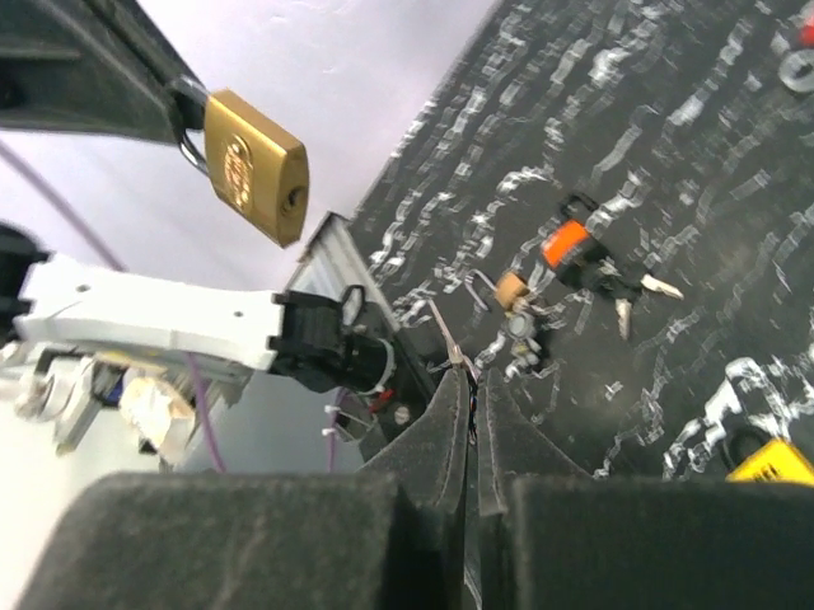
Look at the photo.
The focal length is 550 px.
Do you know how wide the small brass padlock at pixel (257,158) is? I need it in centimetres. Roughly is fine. 4
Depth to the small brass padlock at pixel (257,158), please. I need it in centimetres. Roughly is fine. 15
